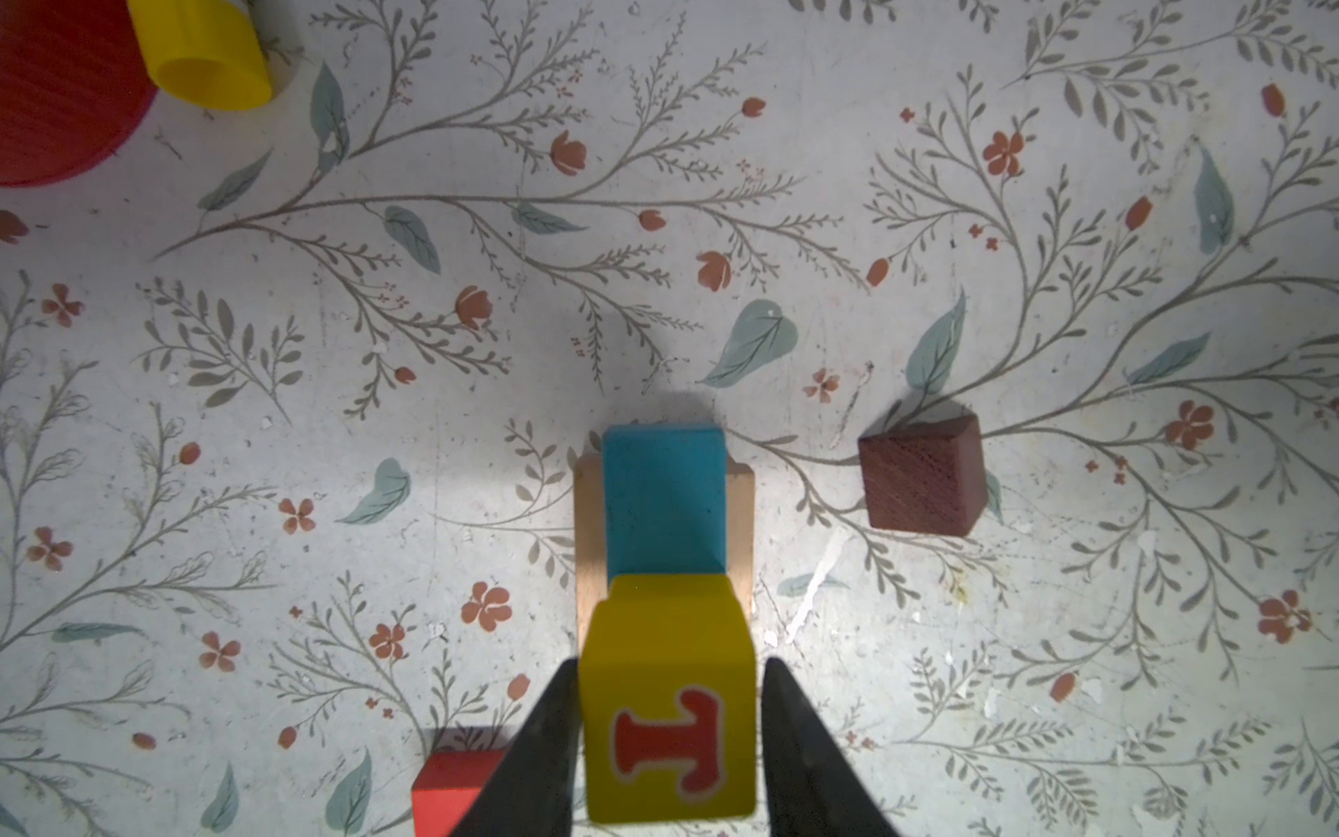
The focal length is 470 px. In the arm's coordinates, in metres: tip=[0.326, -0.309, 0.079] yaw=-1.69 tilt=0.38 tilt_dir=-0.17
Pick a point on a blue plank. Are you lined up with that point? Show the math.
Blue plank: pixel (664, 500)
Where the gripper would land: (666, 691)
Offset right in the picture ≈ -0.001 m
Offset up in the picture ≈ 0.030 m
Picture right, in the arm's axes = (cos(yaw), sin(yaw)) = (cos(-1.69), sin(-1.69)) = (-0.119, -0.993)
Picture up, in the arm's axes = (-sin(yaw), cos(yaw)) = (0.993, -0.119)
Move = offset right × picture right + offset up × picture up = -0.001 × (-0.119, -0.993) + 0.030 × (0.993, -0.119) = (0.030, -0.003) m
Target = tip + move = (0.326, -0.309) + (0.030, -0.003) = (0.356, -0.312) m
Length of the move = √(0.030² + (-0.003)²) = 0.030 m
Lined up (within 0.02 m)? 0.030 ≥ 0.02, so no
